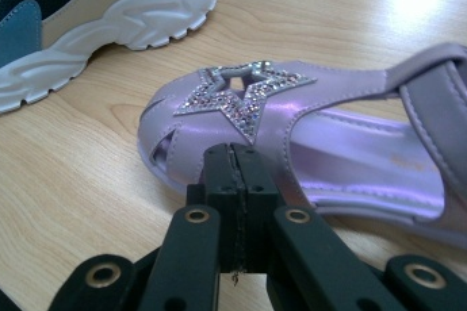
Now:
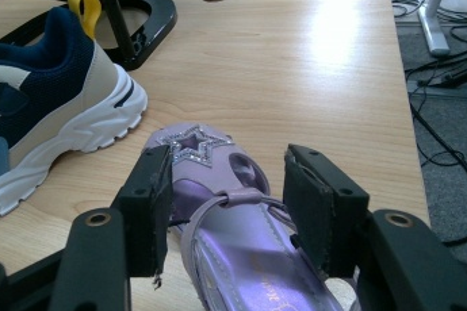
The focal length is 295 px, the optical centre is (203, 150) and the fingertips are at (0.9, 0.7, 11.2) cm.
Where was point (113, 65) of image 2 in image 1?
out of view
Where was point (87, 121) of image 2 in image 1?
[140, 5]
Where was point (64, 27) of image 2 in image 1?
out of view
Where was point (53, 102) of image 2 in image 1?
out of view
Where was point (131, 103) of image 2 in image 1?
out of view
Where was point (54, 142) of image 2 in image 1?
[98, 26]
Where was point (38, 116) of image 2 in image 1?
out of view
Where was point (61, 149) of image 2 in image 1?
[104, 38]
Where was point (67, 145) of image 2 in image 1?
[111, 34]
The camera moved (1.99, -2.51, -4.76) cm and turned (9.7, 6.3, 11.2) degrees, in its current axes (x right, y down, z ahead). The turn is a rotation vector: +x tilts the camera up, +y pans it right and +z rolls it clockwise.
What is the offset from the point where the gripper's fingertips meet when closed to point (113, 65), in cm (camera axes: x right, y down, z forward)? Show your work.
Match in image 1: out of view, so can't triangulate
Depth ~ 25.7 cm
Right of the camera = (x - centre x) * depth / focal length = (113 - 203) * 25.7 / 295 = -7.8 cm
Down from the camera = (y - centre y) * depth / focal length = (65 - 150) * 25.7 / 295 = -7.4 cm
Offset = (right, down, depth) - fingertips = (-7.8, -7.4, 25.7) - (0.9, 0.7, 11.2) = (-8.7, -8.1, 14.5) cm
Between the fingers? no
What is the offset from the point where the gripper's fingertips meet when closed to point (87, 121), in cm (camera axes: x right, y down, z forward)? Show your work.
Match in image 1: (140, 5)
Lens distortion: small
Corrected for the turn = (140, 5) rotated by (-9.7, -6.3, -11.2) degrees = (89, 76)
Parallax in y = 76 - 121 = -45 px
Pixels from centre = 76 - 150 = -74 px
Depth = (focal length * move down - pixels from centre * move ahead) / parallax = (295 * (-2.51) - (-74) * (-4.76)) / (-45) = (-740.45 - 352.24) / (-45) = -1092.69 / (-45) = 24.3 cm
Right of the camera = (x - centre x) * depth / focal length = (87 - 203) * 24.3 / 295 = -9.6 cm
Down from the camera = (y - centre y) * depth / focal length = (121 - 150) * 24.3 / 295 = -2.4 cm
Offset = (right, down, depth) - fingertips = (-9.6, -2.4, 24.3) - (0.9, 0.7, 11.2) = (-10.5, -3.1, 13.1) cm
Between the fingers? no
